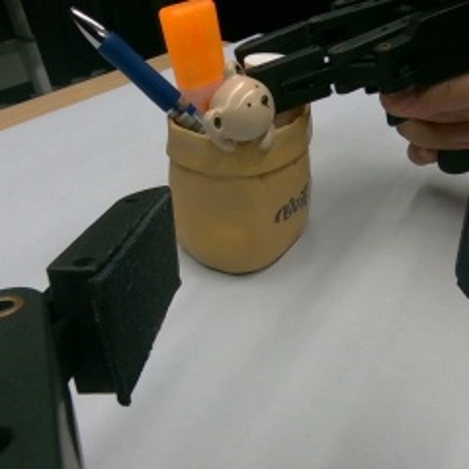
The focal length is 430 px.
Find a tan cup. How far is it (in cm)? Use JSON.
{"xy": [239, 190], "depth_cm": 20.1}
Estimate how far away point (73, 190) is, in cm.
29.8
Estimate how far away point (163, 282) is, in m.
0.099
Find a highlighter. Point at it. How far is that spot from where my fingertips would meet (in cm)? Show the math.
Where the fingertips would meet: at (326, 242), depth: about 11.2 cm
Highlighter: at (190, 24), depth: about 19.2 cm
Ahead = object depth - fingertip depth = 19.2 - 11.2 = 8.0 cm
Right of the fingertips: about -5.5 cm
Down from the fingertips: about -9.8 cm
Distance = sqrt(ahead^2 + right^2 + down^2) = sqrt(8.0^2 + (-5.5)^2 + (-9.8)^2) = 13.8 cm
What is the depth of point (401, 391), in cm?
17.9
